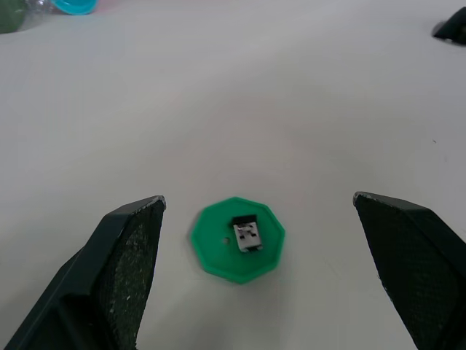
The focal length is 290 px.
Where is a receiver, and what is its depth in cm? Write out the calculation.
Pixel: (247, 234)
Endpoints: (243, 216), (250, 251)
Span in the image = √((250 − 243)² + (251 − 216)²) = 36 px
Real span ≈ 2.0 cm
Depth = focal length × real span ÷ span in the image = 290 × 2.0 ÷ 36 = 16.1 cm
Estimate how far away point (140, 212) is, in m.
0.079
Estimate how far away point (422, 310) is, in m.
0.068
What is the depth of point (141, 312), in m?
0.077
